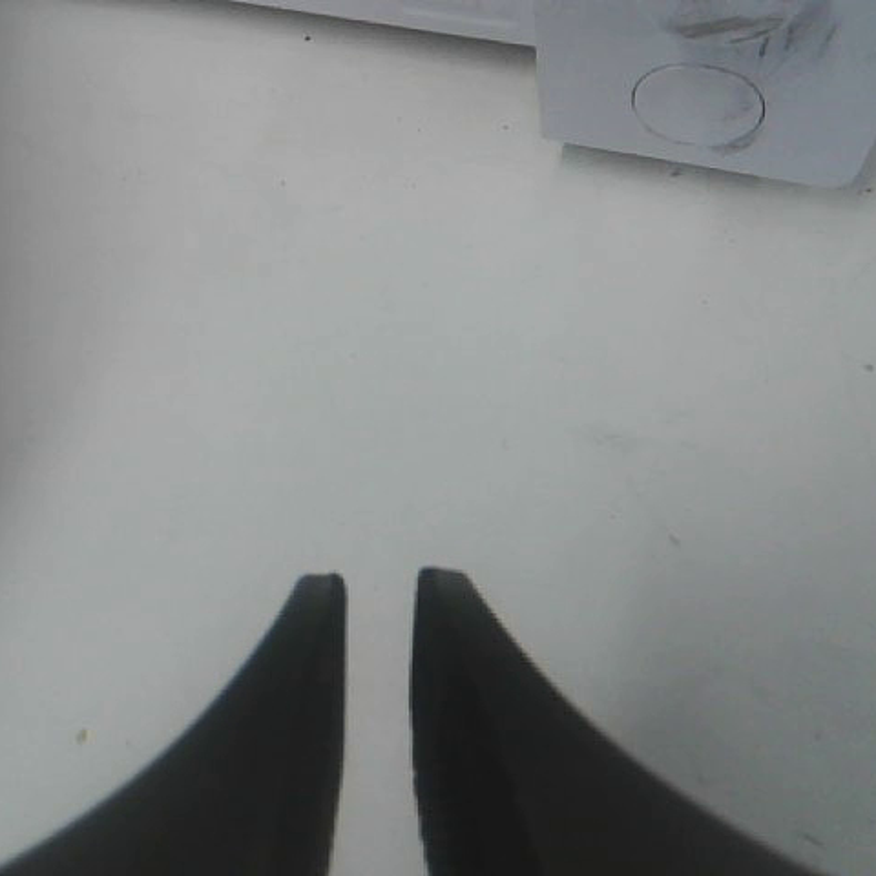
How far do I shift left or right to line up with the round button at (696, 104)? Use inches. right 3.7 inches
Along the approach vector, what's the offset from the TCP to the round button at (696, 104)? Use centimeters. 17.0 centimeters
